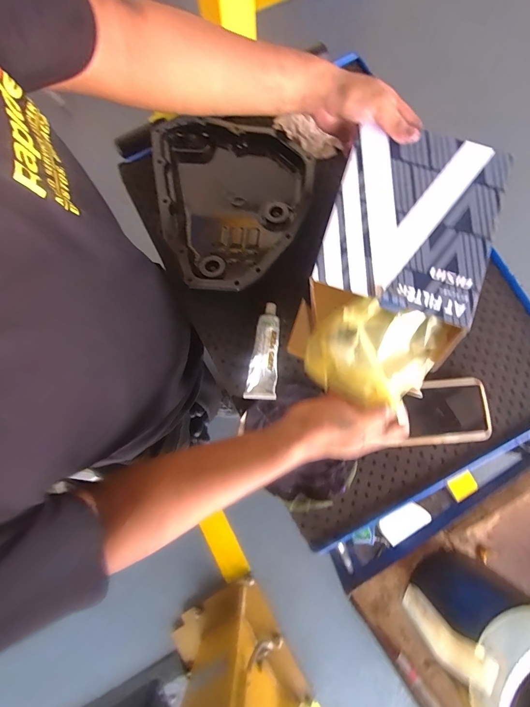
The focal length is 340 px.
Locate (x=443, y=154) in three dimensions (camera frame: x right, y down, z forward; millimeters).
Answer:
(224, -250, 432)

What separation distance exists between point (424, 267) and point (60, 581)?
1.548 feet

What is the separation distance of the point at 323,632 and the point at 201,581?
520 mm

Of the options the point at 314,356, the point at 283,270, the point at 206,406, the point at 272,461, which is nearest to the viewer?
the point at 272,461

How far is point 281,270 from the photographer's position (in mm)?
533

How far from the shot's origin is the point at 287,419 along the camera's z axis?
0.39 meters

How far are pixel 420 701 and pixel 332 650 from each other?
0.72m

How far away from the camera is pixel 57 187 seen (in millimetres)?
258

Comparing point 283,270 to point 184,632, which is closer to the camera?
point 283,270

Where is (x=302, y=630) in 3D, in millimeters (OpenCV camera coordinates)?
(130, 946, 1177)

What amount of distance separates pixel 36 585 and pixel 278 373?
35.6 centimetres

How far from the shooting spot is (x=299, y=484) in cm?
48.0

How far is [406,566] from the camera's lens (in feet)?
1.99

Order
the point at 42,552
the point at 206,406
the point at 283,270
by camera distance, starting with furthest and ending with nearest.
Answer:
the point at 206,406 > the point at 283,270 > the point at 42,552

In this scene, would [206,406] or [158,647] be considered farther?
[158,647]

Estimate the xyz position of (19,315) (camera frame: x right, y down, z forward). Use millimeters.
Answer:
(-152, -24, 213)

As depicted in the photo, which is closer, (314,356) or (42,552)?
(42,552)

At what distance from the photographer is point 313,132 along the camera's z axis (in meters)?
0.56

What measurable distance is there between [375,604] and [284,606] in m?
0.80

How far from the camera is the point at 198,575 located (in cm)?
143.4

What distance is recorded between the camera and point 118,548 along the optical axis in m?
0.33

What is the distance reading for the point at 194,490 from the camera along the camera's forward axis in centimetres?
35.9

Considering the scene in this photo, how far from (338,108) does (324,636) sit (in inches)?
57.52
